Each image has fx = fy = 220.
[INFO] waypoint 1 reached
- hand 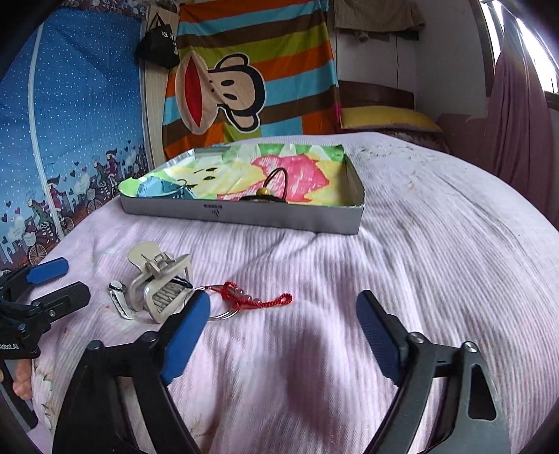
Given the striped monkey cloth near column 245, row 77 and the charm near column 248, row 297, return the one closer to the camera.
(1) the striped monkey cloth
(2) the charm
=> 2
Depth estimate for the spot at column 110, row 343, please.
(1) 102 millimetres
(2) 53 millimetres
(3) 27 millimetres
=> 1
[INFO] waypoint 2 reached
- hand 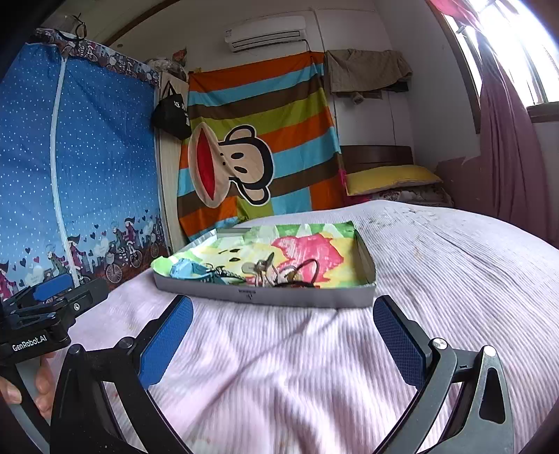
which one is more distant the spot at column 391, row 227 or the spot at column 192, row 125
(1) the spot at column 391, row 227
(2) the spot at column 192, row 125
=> 2
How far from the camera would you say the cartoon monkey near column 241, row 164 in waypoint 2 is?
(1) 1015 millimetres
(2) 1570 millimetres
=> 2
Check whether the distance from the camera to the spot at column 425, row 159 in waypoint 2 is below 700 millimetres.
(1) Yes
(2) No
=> 2
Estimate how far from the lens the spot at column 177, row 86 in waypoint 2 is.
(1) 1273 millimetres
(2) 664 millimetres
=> 1
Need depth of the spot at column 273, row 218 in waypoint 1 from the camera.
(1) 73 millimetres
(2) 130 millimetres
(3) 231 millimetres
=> 3
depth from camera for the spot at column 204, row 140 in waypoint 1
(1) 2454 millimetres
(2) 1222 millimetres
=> 2
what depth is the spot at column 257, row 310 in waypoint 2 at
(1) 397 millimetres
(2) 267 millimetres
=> 2
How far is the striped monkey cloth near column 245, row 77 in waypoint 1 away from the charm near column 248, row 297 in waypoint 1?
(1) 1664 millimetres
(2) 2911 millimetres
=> 1
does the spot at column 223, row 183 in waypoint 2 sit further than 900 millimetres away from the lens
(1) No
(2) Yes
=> 2
